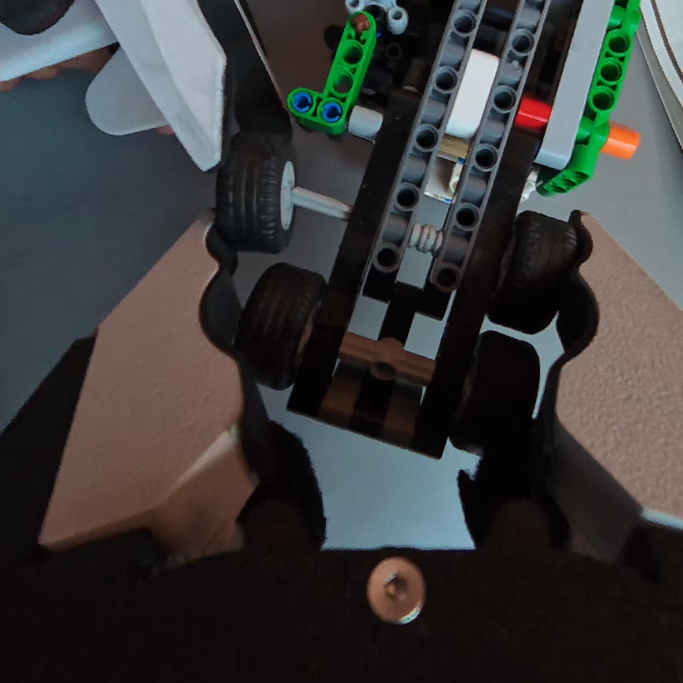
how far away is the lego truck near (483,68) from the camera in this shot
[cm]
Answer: 10.8 cm
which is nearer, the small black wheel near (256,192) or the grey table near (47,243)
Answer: the small black wheel
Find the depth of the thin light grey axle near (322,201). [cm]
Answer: 12.7 cm
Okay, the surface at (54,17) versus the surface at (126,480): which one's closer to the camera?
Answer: the surface at (126,480)
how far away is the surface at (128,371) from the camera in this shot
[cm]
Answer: 8.8 cm
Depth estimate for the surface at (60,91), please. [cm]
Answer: 20.6 cm
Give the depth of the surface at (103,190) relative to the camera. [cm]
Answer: 20.8 cm
